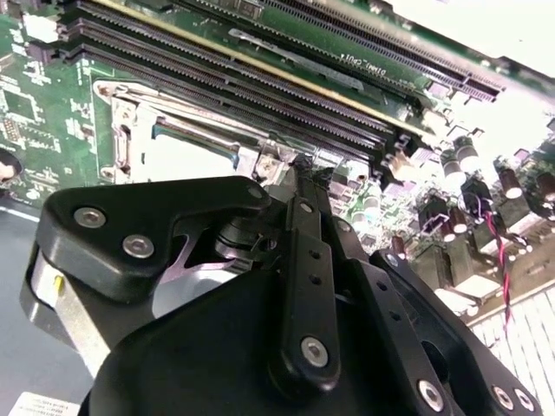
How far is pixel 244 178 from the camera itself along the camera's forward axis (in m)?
0.120

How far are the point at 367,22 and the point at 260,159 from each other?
76mm

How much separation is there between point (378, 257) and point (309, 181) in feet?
0.156

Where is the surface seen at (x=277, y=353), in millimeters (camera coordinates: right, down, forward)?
(0, 26, 61)

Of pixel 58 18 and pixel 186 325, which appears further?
pixel 58 18

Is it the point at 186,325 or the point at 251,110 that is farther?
the point at 251,110

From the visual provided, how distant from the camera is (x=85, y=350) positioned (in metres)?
0.068

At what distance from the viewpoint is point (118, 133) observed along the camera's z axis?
165mm

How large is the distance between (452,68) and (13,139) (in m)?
0.219

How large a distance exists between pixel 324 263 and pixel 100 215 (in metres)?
0.055

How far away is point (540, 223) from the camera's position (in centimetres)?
14.8

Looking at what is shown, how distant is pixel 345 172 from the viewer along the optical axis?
167 mm

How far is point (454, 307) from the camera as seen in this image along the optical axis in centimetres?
18.0

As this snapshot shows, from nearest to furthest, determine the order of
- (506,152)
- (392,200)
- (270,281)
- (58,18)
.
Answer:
(270,281) → (58,18) → (506,152) → (392,200)

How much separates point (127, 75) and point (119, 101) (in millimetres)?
12

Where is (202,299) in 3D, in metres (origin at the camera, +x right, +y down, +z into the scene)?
(-0.015, 0.020, 0.072)

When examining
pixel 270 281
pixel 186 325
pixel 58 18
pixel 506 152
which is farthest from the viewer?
pixel 506 152

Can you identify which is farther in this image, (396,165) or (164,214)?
(396,165)

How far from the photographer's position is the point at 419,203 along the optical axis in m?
0.172

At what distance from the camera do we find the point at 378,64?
0.127m

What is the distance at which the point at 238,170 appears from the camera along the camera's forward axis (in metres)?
0.169

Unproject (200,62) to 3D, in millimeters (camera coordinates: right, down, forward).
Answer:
(-30, -57, 136)

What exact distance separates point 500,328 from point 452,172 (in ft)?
0.268
